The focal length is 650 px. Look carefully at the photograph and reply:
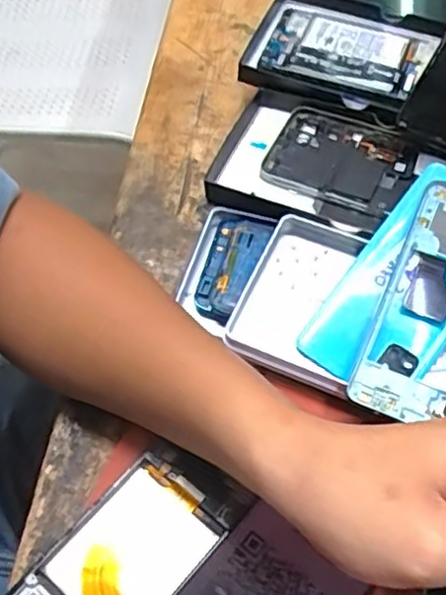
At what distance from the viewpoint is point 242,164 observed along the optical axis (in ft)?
1.65

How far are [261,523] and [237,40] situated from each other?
1.313 feet

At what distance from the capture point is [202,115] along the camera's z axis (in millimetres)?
509

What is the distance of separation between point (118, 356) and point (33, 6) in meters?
0.87

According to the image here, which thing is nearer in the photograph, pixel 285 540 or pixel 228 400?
pixel 228 400

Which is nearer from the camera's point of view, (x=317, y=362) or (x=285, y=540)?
(x=285, y=540)

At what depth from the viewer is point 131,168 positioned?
0.48m

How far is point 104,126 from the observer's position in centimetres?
89.6

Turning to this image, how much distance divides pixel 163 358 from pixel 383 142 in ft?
0.83

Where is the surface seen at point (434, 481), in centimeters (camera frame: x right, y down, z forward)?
(7.6, 6.6, 23.4)

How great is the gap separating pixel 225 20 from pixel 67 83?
0.44 meters

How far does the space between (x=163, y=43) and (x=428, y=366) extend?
0.36 m

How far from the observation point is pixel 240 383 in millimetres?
294

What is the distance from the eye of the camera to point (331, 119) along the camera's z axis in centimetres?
47.6

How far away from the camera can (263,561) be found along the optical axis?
0.32m

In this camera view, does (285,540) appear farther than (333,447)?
Yes

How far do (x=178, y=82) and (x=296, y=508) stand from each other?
0.38 metres

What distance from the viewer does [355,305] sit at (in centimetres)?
38.6

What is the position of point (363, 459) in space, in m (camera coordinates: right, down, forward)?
(0.053, 0.062, 0.246)

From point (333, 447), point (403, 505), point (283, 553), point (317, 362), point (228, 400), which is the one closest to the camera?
point (403, 505)

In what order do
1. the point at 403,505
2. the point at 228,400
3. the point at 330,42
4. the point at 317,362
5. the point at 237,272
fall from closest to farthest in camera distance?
the point at 403,505
the point at 228,400
the point at 317,362
the point at 237,272
the point at 330,42

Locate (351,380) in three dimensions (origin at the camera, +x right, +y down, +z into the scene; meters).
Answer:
(0.070, 0.046, 0.357)

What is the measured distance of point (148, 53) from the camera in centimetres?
94.9
